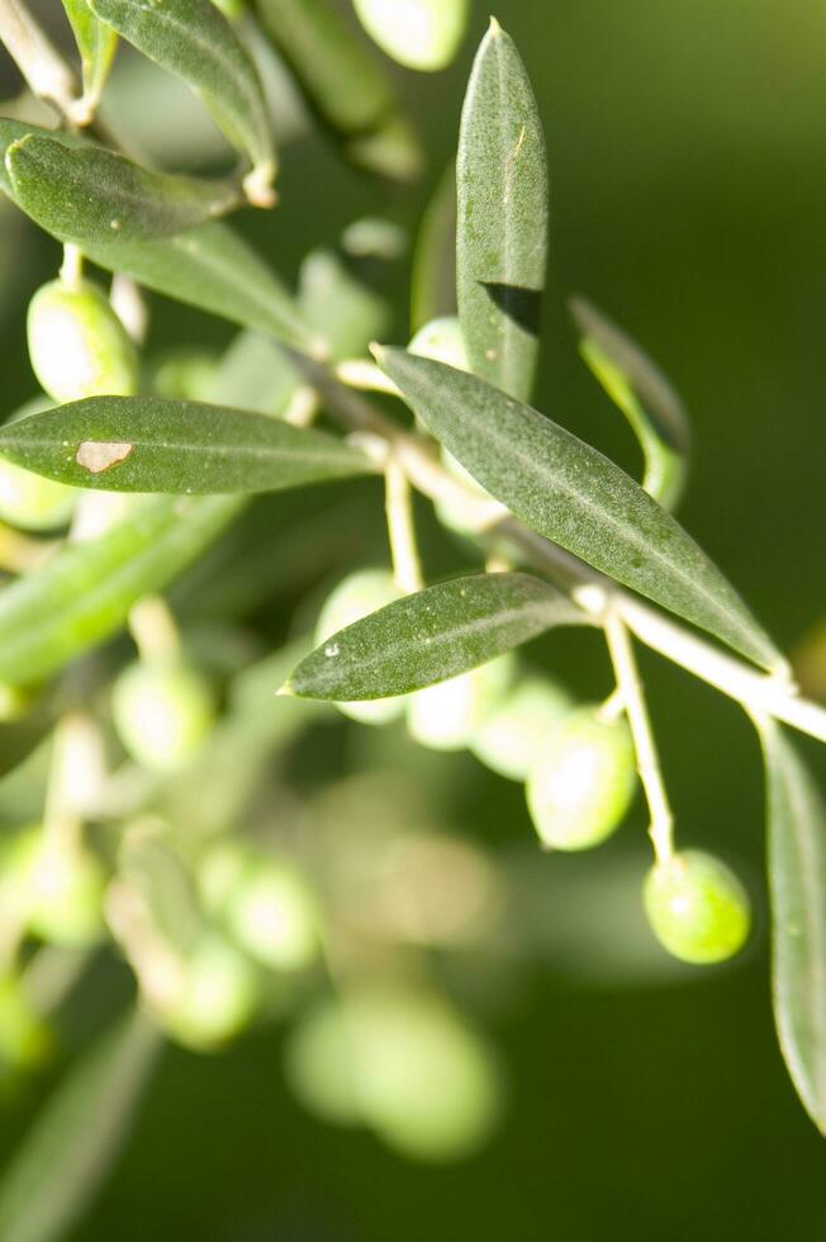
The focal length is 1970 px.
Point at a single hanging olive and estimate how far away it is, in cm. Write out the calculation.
Pixel: (582, 781)
Edge pixels: (560, 848), (598, 710)
Size in the image = sqrt((598 - 560)^2 + (848 - 710)^2) = 143 px
Real size: about 1.6 cm
Depth = focal length * real size / size in the image = 1970 * 1.6 / 143 = 22.0 cm
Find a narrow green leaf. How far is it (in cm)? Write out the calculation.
Pixel: (573, 497)
Edge pixels: (379, 349), (782, 660)
Size in the image = sqrt((782 - 379)^2 + (660 - 349)^2) = 509 px
Real size: about 5.3 cm
Depth = focal length * real size / size in the image = 1970 * 5.3 / 509 = 20.5 cm
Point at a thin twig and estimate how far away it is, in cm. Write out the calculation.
Pixel: (640, 735)
Edge pixels: (609, 608), (668, 857)
Size in the image = sqrt((668 - 609)^2 + (857 - 608)^2) = 256 px
Real size: about 2.8 cm
Depth = focal length * real size / size in the image = 1970 * 2.8 / 256 = 21.5 cm
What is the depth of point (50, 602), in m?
0.24
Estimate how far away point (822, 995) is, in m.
0.22
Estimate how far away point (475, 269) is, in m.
0.21
